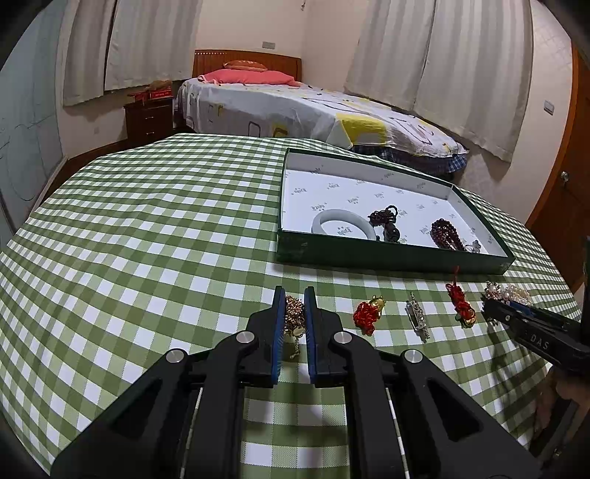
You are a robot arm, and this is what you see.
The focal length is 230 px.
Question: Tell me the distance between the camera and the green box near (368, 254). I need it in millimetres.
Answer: about 191 mm

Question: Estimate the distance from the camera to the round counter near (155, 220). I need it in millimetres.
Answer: about 215 mm

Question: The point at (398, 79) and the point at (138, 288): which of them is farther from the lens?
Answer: the point at (398, 79)

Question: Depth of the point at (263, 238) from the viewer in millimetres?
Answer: about 220 mm

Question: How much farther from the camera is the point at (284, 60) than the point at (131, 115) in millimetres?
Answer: about 824 mm

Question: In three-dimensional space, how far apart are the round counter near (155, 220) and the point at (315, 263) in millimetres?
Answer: about 177 mm

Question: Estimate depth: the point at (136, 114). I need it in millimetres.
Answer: about 1367 mm

